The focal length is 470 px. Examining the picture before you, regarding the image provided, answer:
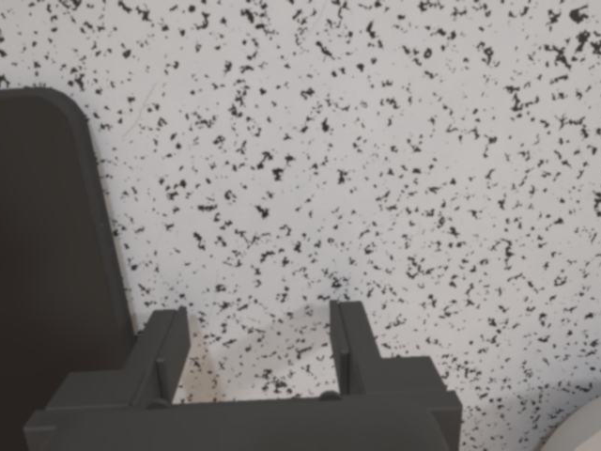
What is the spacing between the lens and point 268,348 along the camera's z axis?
15.7 centimetres

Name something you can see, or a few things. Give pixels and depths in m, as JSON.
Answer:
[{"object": "phone", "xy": [1, 263], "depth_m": 0.134}]

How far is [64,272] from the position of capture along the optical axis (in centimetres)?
13.5

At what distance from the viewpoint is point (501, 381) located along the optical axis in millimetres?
165

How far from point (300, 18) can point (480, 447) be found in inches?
6.28

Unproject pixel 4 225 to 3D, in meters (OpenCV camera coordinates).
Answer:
(-0.081, 0.000, 0.130)

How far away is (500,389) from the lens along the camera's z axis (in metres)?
0.166

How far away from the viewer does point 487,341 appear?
15.9 cm

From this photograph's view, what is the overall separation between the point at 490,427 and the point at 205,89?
0.151m

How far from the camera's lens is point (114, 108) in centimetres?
12.8

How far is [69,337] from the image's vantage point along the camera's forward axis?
0.470 feet

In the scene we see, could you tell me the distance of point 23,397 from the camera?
15.1 centimetres

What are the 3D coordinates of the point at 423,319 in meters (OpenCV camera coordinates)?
(0.040, 0.031, 0.155)

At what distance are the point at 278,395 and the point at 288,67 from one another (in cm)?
10.7
